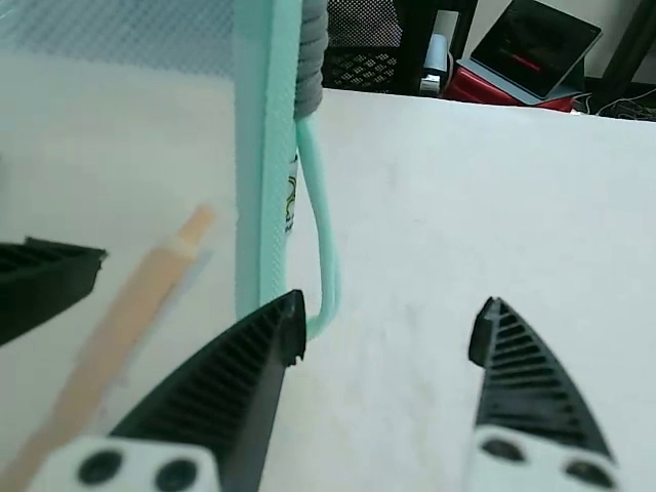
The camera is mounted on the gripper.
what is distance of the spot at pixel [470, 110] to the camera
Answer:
The camera is 42.7 centimeters from the spot at pixel [470, 110].
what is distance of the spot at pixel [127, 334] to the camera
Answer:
The camera is 22.8 centimeters from the spot at pixel [127, 334].
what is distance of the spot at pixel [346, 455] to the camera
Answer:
The camera is 19.8 centimeters from the spot at pixel [346, 455].
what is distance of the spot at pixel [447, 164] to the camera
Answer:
The camera is 35.8 centimeters from the spot at pixel [447, 164].
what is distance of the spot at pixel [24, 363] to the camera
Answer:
The camera is 21.3 centimeters from the spot at pixel [24, 363].
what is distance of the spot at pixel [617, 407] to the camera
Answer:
The camera is 22.8 centimeters from the spot at pixel [617, 407].
